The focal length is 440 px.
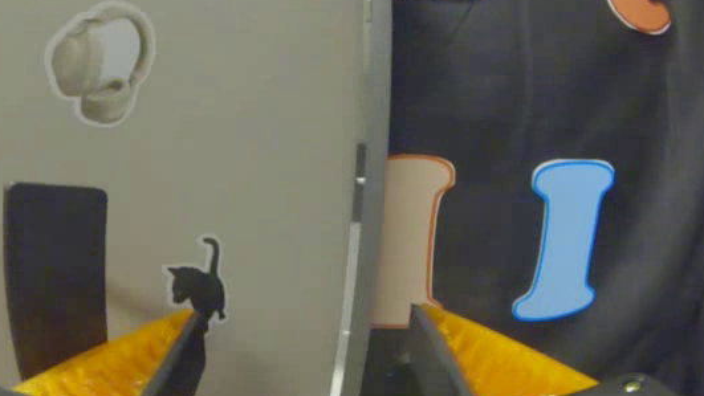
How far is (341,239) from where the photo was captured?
0.907ft

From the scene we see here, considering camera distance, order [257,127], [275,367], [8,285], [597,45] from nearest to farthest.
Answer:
[8,285] < [257,127] < [275,367] < [597,45]

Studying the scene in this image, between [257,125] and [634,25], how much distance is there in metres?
0.736

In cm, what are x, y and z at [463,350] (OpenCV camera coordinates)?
(3.4, 5.3, 11.8)

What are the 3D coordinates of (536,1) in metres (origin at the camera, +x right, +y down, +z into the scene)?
(0.312, -0.343, 0.573)

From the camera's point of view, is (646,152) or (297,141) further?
(646,152)

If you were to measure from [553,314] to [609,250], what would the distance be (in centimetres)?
15.2

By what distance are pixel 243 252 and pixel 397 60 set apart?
0.479 meters

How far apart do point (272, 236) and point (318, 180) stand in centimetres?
5.2

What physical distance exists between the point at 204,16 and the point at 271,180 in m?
0.096

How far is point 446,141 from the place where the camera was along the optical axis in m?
0.601

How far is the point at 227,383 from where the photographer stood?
0.190 metres

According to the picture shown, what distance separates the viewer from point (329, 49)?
0.245m

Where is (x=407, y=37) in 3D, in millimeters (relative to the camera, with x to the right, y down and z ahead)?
(87, -264, 580)

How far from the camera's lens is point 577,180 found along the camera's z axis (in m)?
0.612

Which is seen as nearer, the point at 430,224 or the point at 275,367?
the point at 275,367

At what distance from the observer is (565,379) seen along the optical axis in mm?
94

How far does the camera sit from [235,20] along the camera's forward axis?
0.176 m

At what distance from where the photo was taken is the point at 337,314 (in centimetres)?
28.3

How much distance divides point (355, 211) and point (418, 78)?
0.378 m

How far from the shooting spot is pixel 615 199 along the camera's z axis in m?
0.618

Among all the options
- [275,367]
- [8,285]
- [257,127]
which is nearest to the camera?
[8,285]

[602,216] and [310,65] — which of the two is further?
[602,216]
